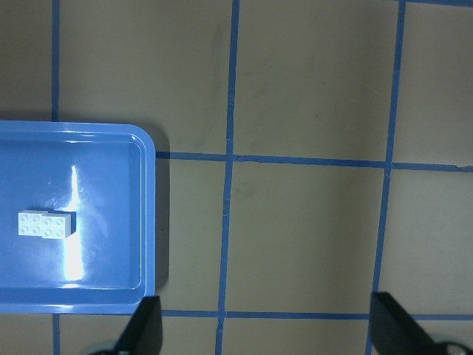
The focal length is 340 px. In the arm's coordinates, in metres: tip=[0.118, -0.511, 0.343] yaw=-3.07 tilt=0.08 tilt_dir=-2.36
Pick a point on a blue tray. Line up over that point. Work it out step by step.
Blue tray: pixel (89, 170)
Where the gripper would land: (233, 206)
Error right in the image ≈ -0.202 m
Error up in the image ≈ 0.058 m
Image right, in the arm's axes = (cos(yaw), sin(yaw)) = (cos(-3.07), sin(-3.07)) = (-0.997, -0.072)
Image up, in the arm's axes = (-sin(yaw), cos(yaw)) = (0.072, -0.997)
Move = error right × image right + error up × image up = -0.202 × (-0.997, -0.072) + 0.058 × (0.072, -0.997) = (0.206, -0.043) m
New position = tip + move = (0.118, -0.511) + (0.206, -0.043) = (0.324, -0.554) m
Distance to move = √(0.206² + (-0.043)²) = 0.210 m
Lined up before the move (within 0.02 m)? 0.210 ≥ 0.02, so no
